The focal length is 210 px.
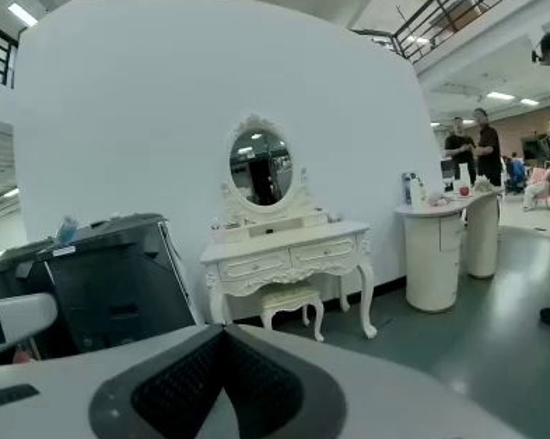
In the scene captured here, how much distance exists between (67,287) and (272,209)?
4.272ft

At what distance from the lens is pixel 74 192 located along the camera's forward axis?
3.897ft

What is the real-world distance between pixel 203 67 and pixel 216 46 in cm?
22.1

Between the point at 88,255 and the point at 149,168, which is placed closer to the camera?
the point at 88,255

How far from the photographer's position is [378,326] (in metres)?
1.423

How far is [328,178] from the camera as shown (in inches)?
63.33

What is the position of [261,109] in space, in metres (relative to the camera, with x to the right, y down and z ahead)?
(-0.077, -0.803, 1.465)

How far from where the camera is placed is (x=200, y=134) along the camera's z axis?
4.559 ft

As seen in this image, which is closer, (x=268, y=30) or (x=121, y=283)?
(x=121, y=283)

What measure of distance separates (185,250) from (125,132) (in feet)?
3.363

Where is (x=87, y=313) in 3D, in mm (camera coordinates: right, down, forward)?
(-781, 417, 630)

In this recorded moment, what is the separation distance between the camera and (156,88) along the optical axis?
4.192 ft

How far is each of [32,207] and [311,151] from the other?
2.408m

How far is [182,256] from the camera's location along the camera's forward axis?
1.439 m

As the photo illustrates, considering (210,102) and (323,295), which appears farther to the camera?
(323,295)

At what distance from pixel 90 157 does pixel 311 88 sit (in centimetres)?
180.5

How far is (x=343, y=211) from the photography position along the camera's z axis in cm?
165.9

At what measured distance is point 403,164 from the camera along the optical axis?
1.751 metres

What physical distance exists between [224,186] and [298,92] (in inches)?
36.03

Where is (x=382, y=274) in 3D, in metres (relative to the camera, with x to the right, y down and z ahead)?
(0.952, 0.468, 1.808)

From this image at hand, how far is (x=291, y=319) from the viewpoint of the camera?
1652 millimetres
